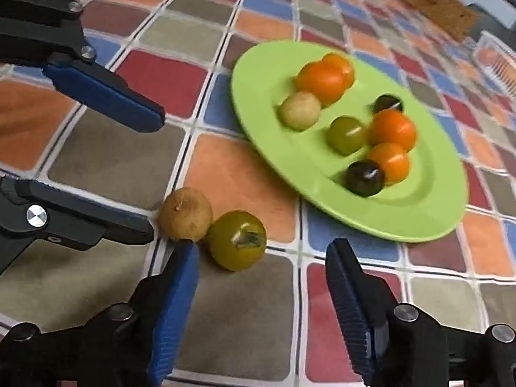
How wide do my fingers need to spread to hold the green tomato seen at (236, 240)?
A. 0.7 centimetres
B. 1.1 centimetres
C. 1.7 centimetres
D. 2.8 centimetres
D

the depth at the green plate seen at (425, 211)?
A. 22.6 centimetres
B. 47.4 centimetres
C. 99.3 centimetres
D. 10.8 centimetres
A

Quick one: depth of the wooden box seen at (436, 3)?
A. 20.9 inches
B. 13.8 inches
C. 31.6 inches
C

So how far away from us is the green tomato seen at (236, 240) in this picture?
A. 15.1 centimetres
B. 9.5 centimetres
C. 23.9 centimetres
A

